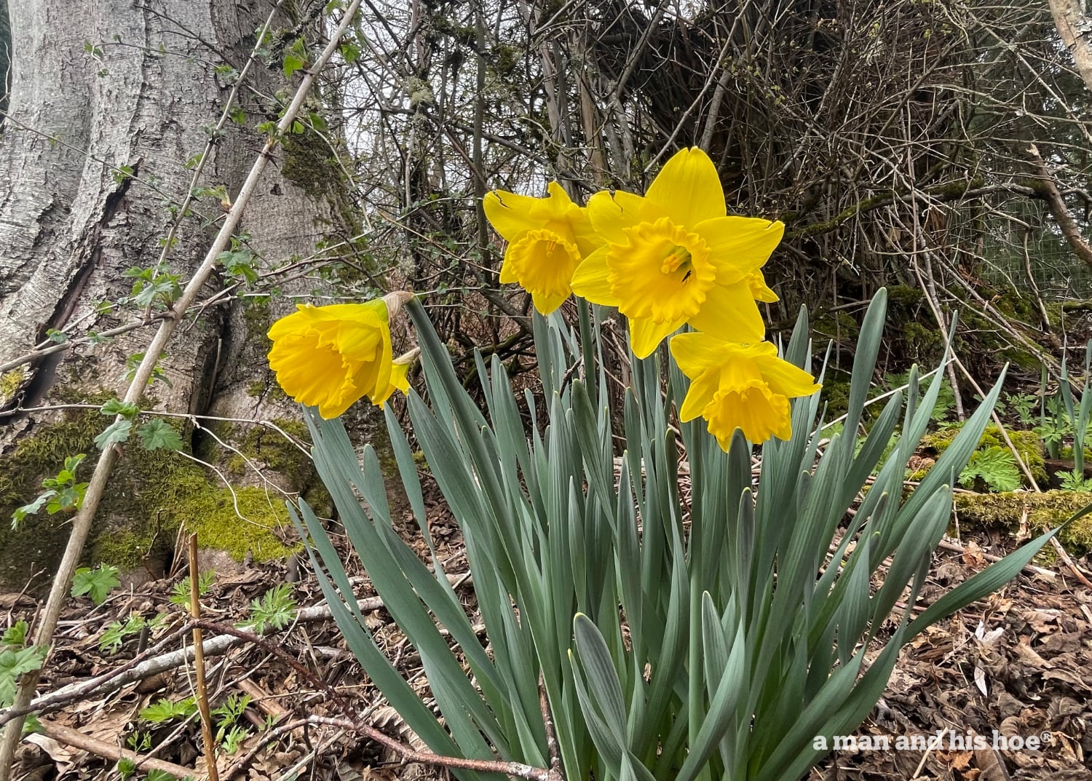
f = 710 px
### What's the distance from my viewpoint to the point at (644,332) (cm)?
Approximately 33.4 cm

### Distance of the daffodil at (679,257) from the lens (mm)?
Approximately 337 mm

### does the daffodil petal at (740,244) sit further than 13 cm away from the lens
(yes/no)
Yes

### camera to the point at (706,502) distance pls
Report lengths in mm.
Approximately 347 mm

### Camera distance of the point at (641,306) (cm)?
Approximately 32.8 cm

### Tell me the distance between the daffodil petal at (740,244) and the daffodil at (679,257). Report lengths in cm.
Approximately 2.8 cm

